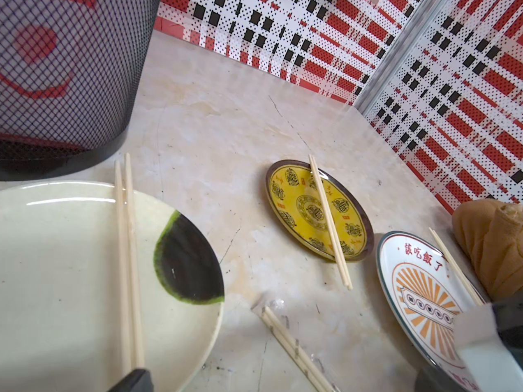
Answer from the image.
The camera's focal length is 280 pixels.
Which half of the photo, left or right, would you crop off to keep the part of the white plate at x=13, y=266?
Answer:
Right
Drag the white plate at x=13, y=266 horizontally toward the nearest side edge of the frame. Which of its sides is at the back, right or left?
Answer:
Right
